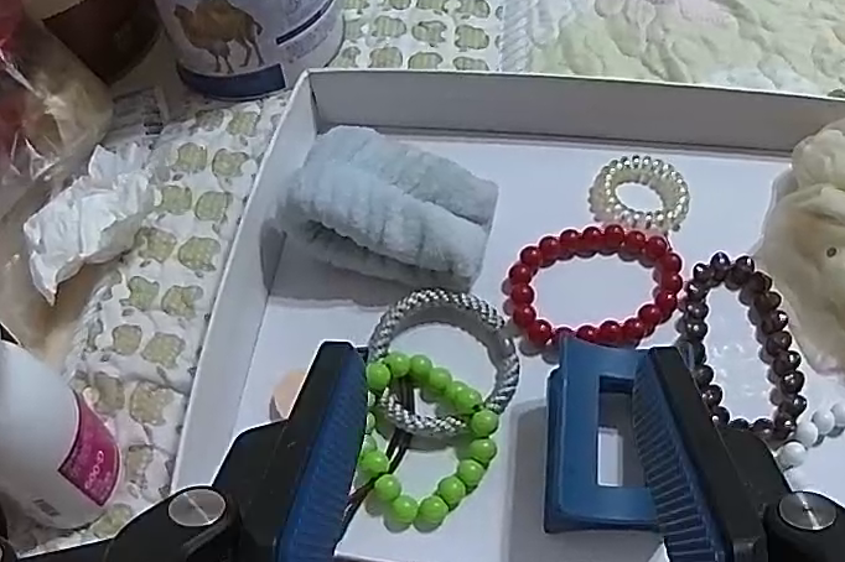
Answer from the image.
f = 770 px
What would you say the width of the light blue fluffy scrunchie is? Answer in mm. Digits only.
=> 53
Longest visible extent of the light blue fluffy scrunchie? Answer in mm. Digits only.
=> 77
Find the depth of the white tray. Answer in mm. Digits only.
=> 358
